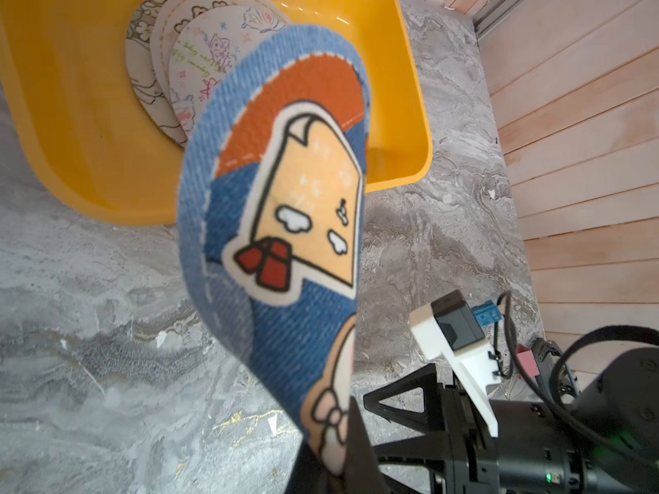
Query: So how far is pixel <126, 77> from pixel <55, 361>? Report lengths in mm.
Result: ~225 millimeters
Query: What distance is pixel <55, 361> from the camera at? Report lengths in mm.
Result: That's 208 millimeters.
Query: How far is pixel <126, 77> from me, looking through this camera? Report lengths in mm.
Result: Somewhere near 252 millimeters.
